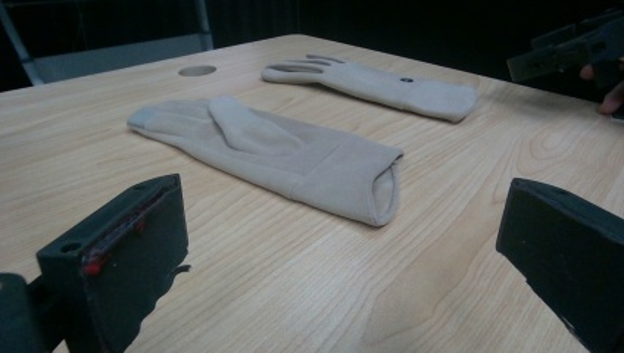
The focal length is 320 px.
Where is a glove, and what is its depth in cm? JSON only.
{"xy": [431, 99], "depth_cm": 32.3}
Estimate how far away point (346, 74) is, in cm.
36.8
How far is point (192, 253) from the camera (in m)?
0.17
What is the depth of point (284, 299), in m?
0.15
